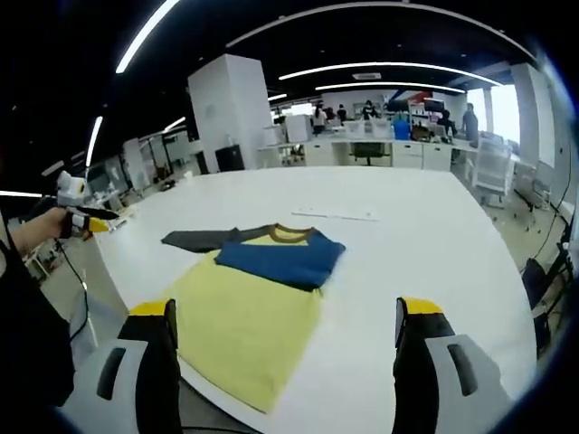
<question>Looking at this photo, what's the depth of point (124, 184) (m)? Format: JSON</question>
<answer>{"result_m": 4.486}</answer>
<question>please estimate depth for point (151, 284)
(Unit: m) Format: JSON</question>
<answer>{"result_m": 0.429}</answer>
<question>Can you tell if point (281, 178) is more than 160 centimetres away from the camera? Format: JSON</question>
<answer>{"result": false}</answer>
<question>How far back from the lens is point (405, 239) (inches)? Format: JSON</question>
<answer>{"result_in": 16.7}</answer>
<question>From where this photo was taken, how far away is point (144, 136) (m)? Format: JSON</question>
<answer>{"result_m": 4.809}</answer>
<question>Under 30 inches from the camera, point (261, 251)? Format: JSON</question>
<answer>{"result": true}</answer>
